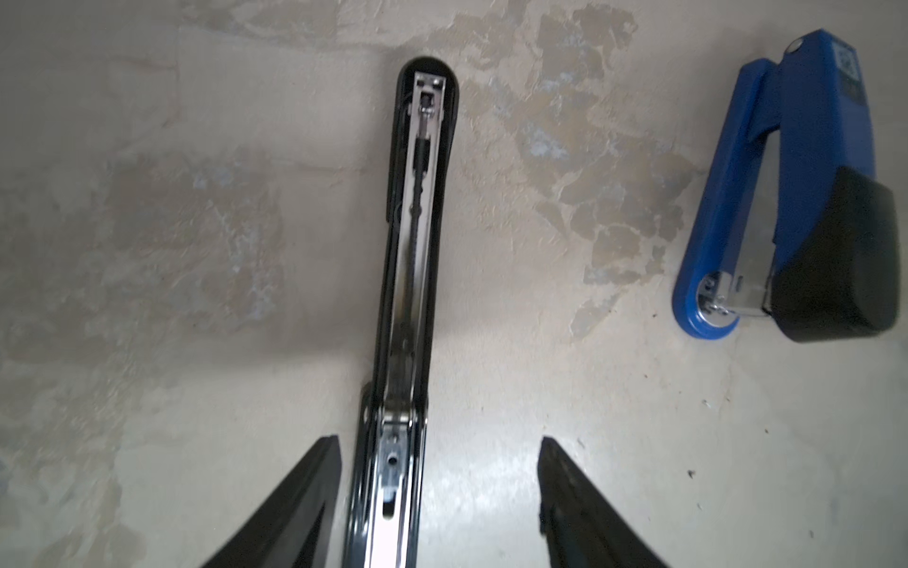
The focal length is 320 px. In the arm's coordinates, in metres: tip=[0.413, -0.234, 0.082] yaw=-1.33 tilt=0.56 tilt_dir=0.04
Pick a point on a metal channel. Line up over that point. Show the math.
Metal channel: at (395, 464)
Where the gripper would land: (420, 411)
Offset right in the image ≈ -0.011 m
Offset up in the image ≈ -0.019 m
Image right, in the arm's axes = (cos(yaw), sin(yaw)) = (cos(-1.33), sin(-1.33)) = (0.238, -0.971)
Image up, in the arm's axes = (-sin(yaw), cos(yaw)) = (0.971, 0.238)
Move = offset right · image right + offset up · image up = -0.011 · (0.238, -0.971) + (-0.019) · (0.971, 0.238) = (-0.021, 0.006) m
Goal = tip + move = (0.413, -0.234) + (-0.021, 0.006) = (0.392, -0.228) m
Distance to move = √((-0.021)² + 0.006²) = 0.022 m
Lined up before moving (within 0.02 m)? 0.022 ≥ 0.02, so no
